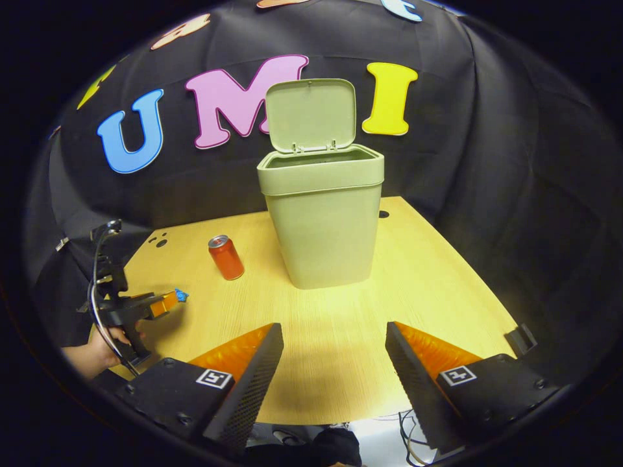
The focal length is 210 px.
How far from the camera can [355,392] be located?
21.9cm

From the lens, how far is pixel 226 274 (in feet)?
1.534

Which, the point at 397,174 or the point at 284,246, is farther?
the point at 397,174

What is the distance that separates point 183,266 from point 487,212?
3.405ft

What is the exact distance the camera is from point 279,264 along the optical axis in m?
0.516

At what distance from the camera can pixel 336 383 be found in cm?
23.8

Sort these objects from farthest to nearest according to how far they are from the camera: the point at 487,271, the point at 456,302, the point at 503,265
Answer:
1. the point at 487,271
2. the point at 503,265
3. the point at 456,302

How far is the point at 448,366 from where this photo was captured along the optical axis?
66 mm

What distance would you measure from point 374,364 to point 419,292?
0.192 metres

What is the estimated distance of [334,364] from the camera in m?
0.270

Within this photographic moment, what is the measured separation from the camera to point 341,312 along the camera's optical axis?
362mm

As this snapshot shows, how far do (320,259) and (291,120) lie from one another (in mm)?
336

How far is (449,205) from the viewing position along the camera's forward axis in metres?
0.718

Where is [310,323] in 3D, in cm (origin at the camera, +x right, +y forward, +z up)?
(-0.5, 34.9, -18.7)

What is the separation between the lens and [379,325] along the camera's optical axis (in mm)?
320

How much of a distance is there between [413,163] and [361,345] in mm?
660

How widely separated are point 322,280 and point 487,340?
14.12 inches

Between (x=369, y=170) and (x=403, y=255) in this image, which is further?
(x=403, y=255)

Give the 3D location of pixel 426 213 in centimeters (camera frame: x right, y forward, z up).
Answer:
(48.7, 79.1, 10.3)

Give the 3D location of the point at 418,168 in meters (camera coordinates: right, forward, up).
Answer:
(0.378, 0.650, 0.269)

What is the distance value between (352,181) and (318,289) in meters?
0.261

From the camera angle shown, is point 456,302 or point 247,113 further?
point 247,113

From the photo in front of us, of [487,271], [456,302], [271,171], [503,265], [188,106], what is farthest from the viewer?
[487,271]
